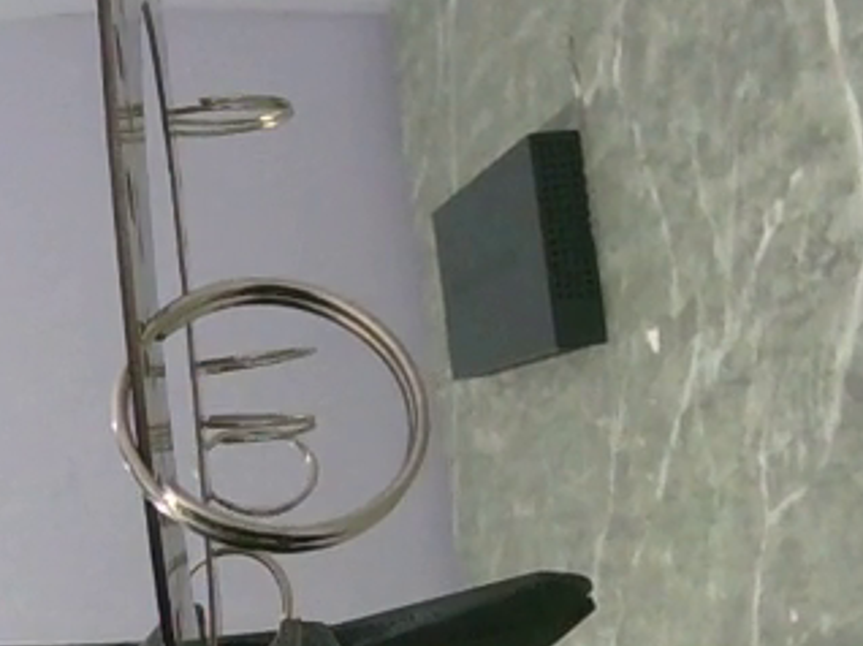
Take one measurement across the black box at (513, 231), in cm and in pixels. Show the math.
Actual size ≈ 9.9 cm
Opposite edges: (503, 155), (530, 360)
Size in the image = √((530 − 503)² + (360 − 155)²) = 207 px
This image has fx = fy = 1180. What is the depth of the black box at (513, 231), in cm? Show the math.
Distance from the camera = focal length × actual size ÷ size in the image = 1180 × 9.9 ÷ 207 = 56.4 cm
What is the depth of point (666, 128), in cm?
46.7
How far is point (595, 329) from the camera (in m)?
0.544
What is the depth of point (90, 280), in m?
0.802
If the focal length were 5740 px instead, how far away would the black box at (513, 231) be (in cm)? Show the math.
Distance from the camera = focal length × actual size ÷ size in the image = 5740 × 9.9 ÷ 207 = 274.5 cm
